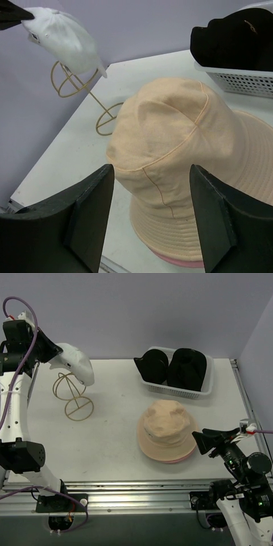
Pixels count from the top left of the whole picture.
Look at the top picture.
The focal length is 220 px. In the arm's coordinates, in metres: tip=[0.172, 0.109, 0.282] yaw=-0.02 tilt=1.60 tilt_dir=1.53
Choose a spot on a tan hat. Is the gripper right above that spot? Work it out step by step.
Tan hat: at (181, 143)
Where the gripper would land: (241, 260)
Error right in the picture ≈ 0.003 m
Error up in the picture ≈ 0.066 m
Picture right, in the arm's axes = (cos(yaw), sin(yaw)) = (cos(-0.02), sin(-0.02)) = (1.000, -0.020)
Picture up, in the arm's axes = (-sin(yaw), cos(yaw)) = (0.020, 1.000)
Move = error right × picture right + error up × picture up = 0.003 × (1.000, -0.020) + 0.066 × (0.020, 1.000) = (0.004, 0.066) m
Goal = tip + move = (0.172, 0.109) + (0.004, 0.066) = (0.176, 0.175) m
Distance to move = √(0.004² + 0.066²) = 0.066 m
Lined up (within 0.02 m)? 0.066 ≥ 0.02, so no
